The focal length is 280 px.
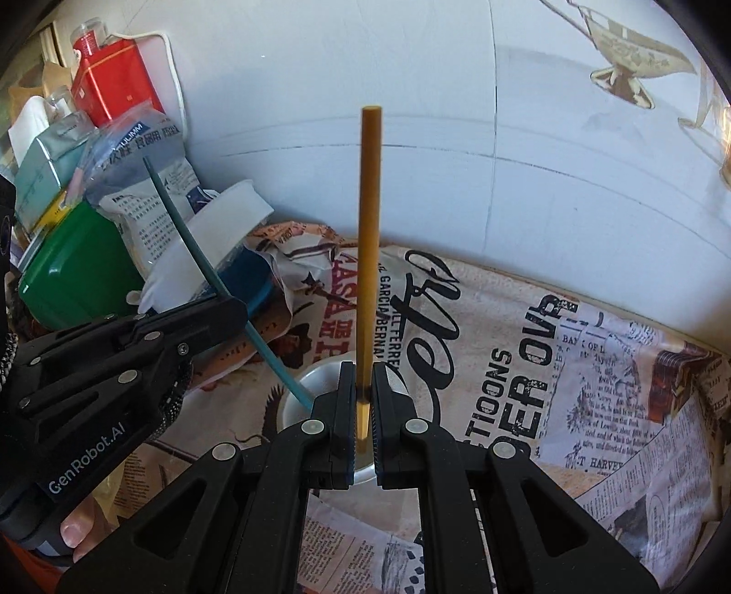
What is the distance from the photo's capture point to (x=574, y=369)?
0.23 m

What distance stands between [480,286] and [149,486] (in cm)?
47.0

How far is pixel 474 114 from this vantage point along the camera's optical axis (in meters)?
0.17

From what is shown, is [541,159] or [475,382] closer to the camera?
[541,159]

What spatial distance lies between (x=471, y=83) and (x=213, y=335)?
0.743 feet

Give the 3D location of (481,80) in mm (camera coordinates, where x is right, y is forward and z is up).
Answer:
(88, 139, 157)

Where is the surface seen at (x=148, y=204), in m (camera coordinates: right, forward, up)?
(-0.215, 0.218, 0.099)

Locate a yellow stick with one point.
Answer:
(369, 255)

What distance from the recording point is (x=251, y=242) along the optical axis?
27.2 cm

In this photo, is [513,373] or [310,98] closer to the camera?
[310,98]

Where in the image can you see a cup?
[315, 389]

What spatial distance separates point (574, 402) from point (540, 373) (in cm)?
5.3

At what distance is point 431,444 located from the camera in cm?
6.8

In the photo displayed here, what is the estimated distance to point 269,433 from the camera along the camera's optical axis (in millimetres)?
264

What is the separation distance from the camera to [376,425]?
0.08m

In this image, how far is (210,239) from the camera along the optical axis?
0.22m

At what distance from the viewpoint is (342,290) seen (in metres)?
0.36

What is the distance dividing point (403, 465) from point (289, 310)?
0.792 feet
